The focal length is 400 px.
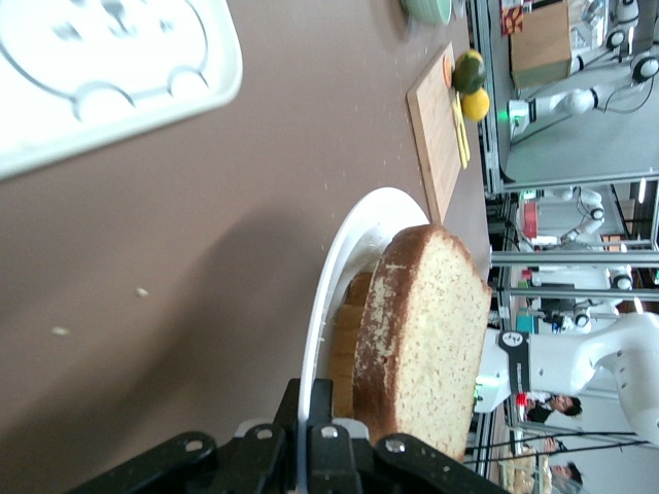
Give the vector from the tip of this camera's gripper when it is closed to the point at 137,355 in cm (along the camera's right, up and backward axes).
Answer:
(-8.6, 1.1, -3.2)

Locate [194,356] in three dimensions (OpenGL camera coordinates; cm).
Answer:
(-7.9, -6.0, -22.7)

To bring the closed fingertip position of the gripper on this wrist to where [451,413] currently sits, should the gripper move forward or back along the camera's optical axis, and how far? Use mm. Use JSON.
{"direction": "forward", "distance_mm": 42}

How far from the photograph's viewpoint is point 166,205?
21.3 centimetres

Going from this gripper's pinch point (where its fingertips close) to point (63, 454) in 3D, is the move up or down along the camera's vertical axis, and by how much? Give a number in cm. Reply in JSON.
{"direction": "down", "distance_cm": 2.2}

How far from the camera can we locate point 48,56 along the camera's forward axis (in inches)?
6.35

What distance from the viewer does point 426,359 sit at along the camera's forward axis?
18.0cm

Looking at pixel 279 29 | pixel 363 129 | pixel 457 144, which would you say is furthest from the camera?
pixel 457 144

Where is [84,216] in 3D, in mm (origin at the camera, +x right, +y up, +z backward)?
(-110, 15, -175)

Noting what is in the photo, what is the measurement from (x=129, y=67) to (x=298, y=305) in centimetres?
20.0

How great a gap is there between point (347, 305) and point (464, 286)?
0.254 feet

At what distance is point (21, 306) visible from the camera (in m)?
0.153

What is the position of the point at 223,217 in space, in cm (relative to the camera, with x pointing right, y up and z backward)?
(-6.9, 2.1, -25.1)

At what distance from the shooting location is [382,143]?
1.645ft

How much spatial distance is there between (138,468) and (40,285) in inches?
3.91

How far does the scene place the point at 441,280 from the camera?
19.4 centimetres

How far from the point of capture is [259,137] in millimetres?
285

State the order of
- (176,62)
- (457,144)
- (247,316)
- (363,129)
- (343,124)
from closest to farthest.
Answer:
(176,62) → (247,316) → (343,124) → (363,129) → (457,144)

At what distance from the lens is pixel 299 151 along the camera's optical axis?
330 millimetres

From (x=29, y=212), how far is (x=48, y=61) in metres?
0.063

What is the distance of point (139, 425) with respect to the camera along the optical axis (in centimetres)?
19.6

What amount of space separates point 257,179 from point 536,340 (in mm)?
696

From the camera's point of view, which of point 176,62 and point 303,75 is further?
point 303,75

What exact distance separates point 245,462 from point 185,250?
0.148 metres

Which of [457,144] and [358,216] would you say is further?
[457,144]

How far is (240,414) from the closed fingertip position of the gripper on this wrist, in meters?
0.116

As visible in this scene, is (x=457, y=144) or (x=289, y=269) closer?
(x=289, y=269)
